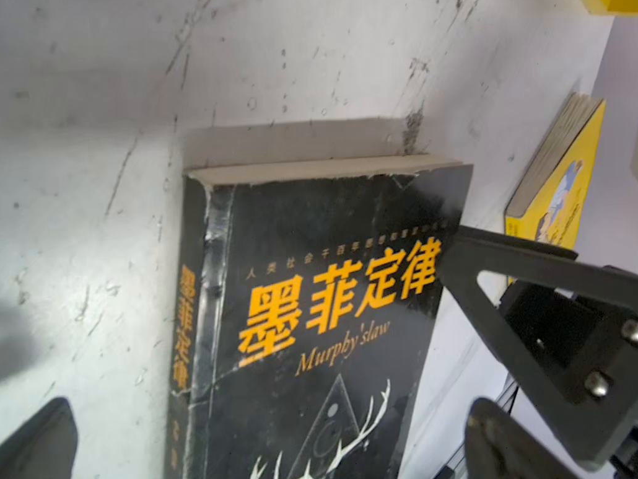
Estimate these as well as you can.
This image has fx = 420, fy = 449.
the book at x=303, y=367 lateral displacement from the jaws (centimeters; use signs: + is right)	1.2
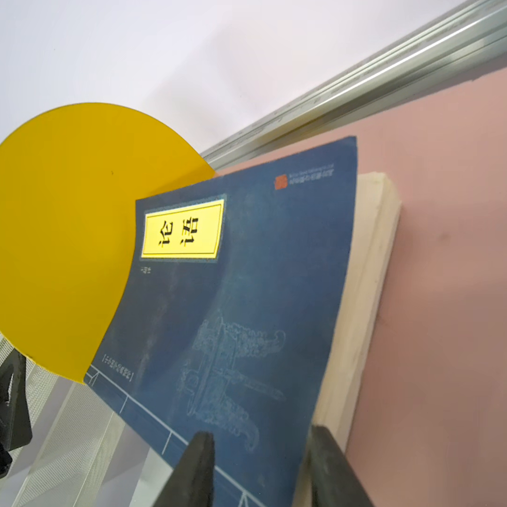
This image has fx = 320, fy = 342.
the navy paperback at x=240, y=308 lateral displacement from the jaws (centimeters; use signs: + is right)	-0.6
